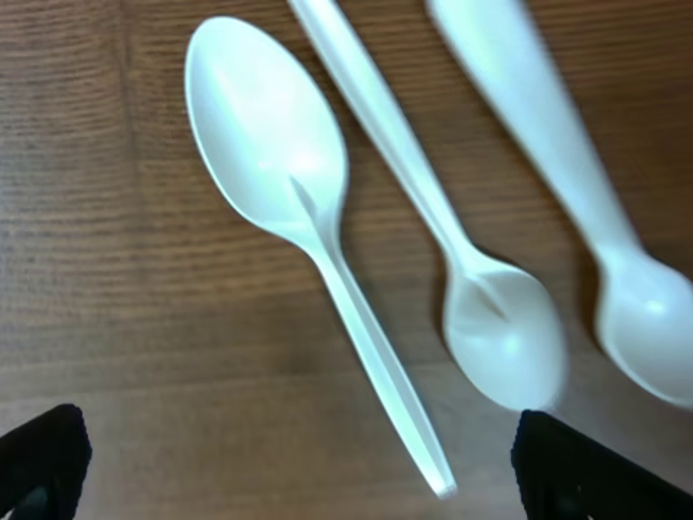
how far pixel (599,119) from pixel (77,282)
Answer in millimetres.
170 millimeters.

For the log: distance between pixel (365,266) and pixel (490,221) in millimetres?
42 millimeters.

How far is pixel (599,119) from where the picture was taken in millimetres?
154 millimeters.

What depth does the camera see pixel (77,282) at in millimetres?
135 millimeters.

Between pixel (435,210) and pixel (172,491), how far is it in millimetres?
128 millimeters.

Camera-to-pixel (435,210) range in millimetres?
147 millimeters.

